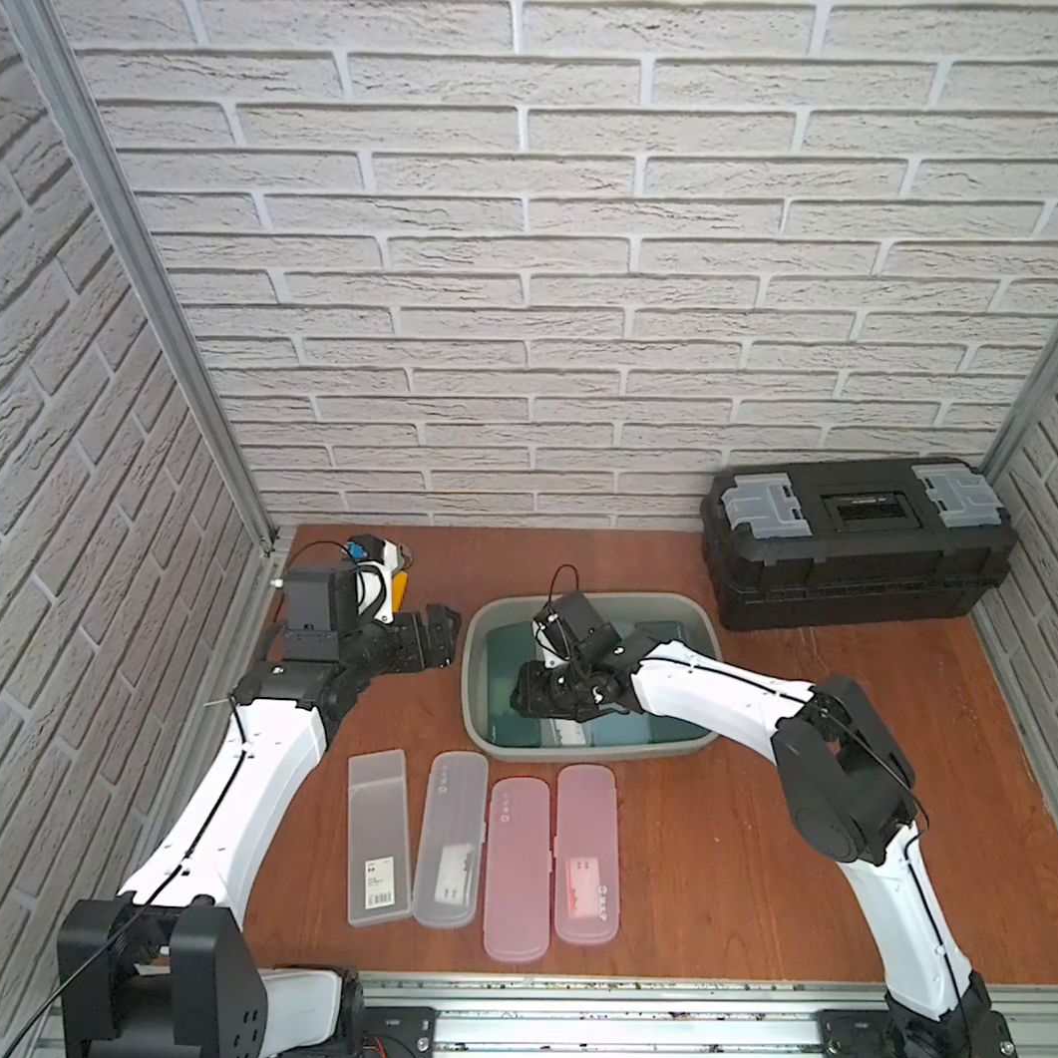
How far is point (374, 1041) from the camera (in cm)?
75.2
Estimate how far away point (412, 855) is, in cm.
87.5
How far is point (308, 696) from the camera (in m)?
0.572
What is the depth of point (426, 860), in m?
0.872
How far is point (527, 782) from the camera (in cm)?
95.4
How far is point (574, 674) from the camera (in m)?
0.824
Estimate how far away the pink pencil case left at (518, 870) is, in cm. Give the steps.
Physical size ≈ 22.0 cm
Endpoints: (518, 776), (518, 963)
Size in pixels = 963 − 776 = 187 px
Focal length ≈ 720 px
Distance = focal length × physical size / size in pixels = 720 × 22.0 / 187 = 84.7 cm
